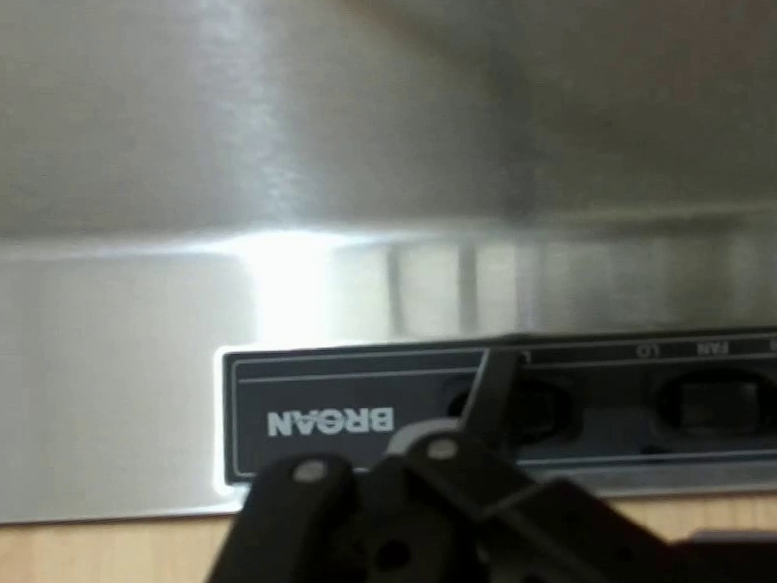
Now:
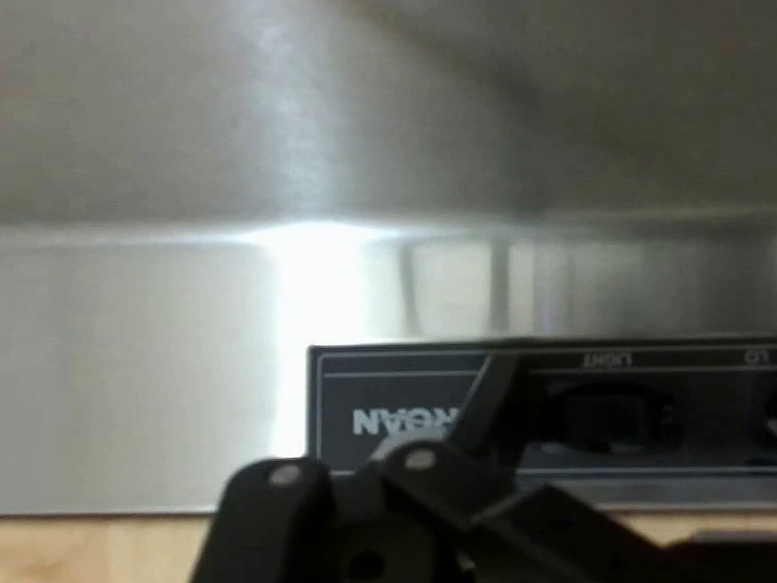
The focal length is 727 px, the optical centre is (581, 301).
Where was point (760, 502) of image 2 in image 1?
[655, 487]
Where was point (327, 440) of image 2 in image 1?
[243, 443]
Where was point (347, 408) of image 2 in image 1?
[263, 411]
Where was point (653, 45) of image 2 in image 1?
[514, 66]
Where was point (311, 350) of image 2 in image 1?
[228, 356]
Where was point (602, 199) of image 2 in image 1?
[497, 207]
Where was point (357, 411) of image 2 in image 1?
[271, 415]
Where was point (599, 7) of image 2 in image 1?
[456, 34]
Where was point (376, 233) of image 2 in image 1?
[286, 244]
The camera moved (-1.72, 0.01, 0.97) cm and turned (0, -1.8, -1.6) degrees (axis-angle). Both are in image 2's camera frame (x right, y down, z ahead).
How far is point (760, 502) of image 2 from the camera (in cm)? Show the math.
Match in image 1: (655, 487)
Lens distortion: small
With the camera's turn undone = (655, 487) rotated by (0, 1.8, 1.6) degrees = (673, 490)
Disparity in x = 673 − 760 = -87 px
Pixels from centre = 673 − 581 = 92 px
Depth = (focal length × move right − pixels from centre × move ahead) ÷ disparity = (727 × (-1.72) − 92 × 0.97) ÷ (-87) = (-1250.44 − 89.24) ÷ (-87) = -1339.68 ÷ (-87) = 15.4 cm
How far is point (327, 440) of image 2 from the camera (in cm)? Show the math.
Match in image 1: (243, 443)
Lens distortion: small
With the camera's turn undone = (243, 443) rotated by (0, 1.8, 1.6) degrees = (267, 432)
Disparity in x = 267 − 327 = -60 px
Pixels from centre = 267 − 581 = -314 px
Depth = (focal length × move right − pixels from centre × move ahead) ÷ disparity = (727 × (-1.72) − (-314) × 0.97) ÷ (-60) = (-1250.44 − (-304.58)) ÷ (-60) = -945.86 ÷ (-60) = 15.8 cm
